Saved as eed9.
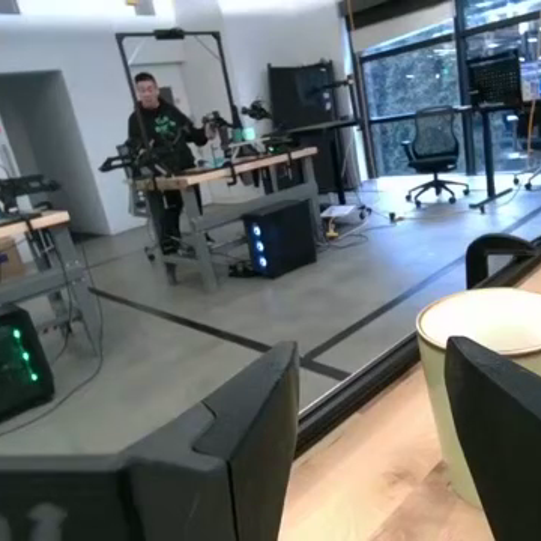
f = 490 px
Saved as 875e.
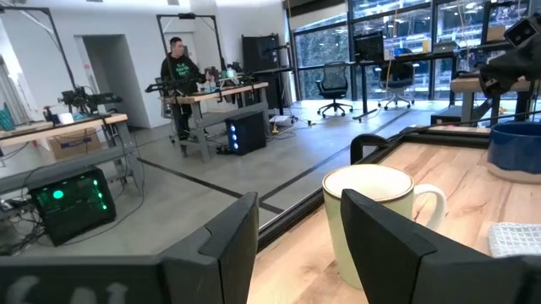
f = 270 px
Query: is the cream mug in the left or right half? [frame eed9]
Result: right
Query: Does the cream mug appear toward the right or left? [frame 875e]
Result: right
